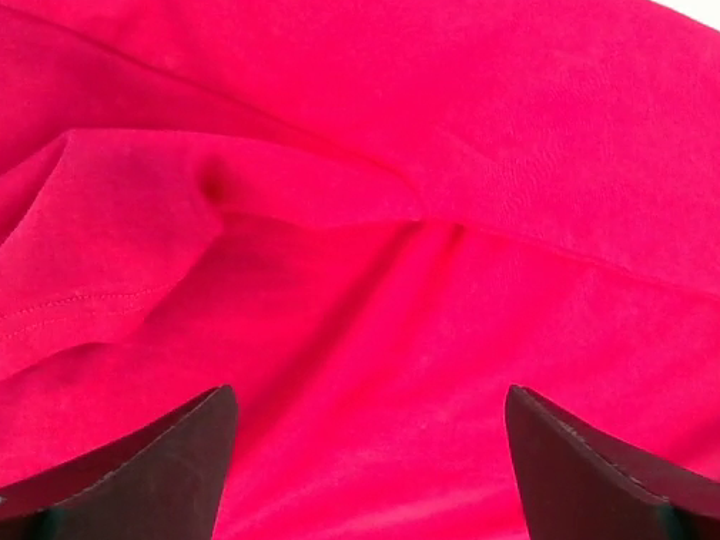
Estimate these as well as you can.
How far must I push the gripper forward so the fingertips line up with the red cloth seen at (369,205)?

0.105 meters

